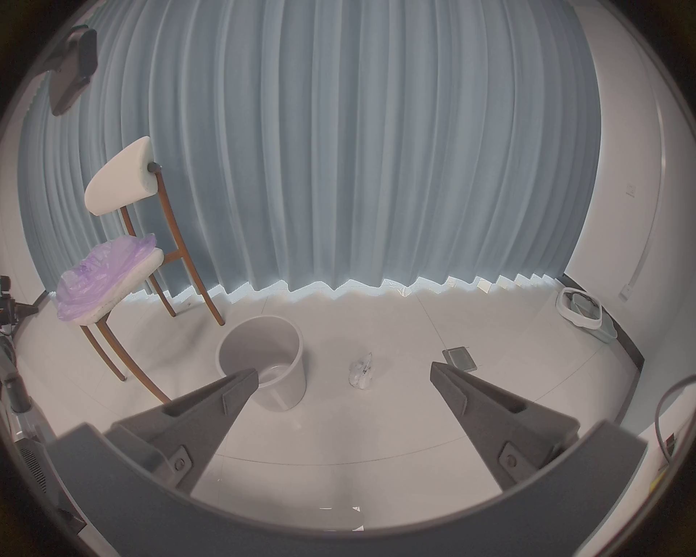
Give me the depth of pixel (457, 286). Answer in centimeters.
103.1

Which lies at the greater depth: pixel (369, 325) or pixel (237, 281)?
pixel (237, 281)

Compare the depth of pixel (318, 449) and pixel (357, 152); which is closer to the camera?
pixel (318, 449)

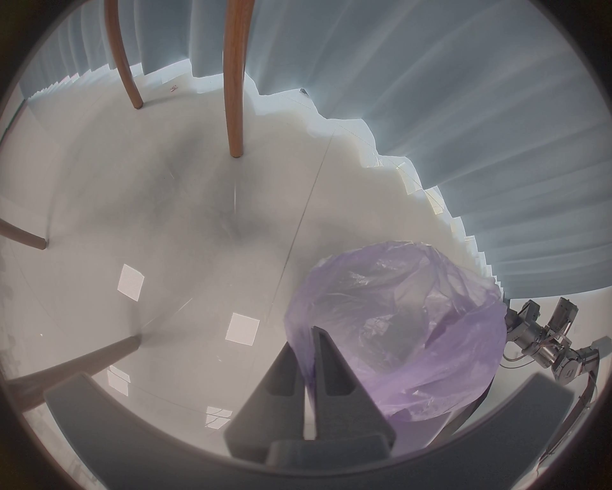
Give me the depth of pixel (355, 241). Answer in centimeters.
37.8

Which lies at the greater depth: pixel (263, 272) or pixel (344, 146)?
pixel (344, 146)

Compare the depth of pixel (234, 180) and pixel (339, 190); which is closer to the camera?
pixel (234, 180)

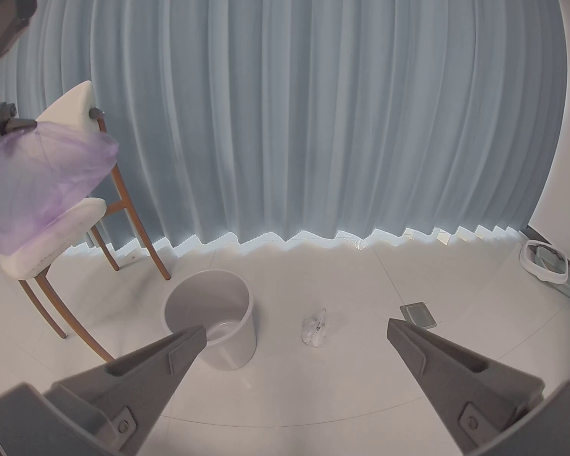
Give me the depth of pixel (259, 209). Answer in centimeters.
93.3

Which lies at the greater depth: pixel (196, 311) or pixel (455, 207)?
pixel (455, 207)

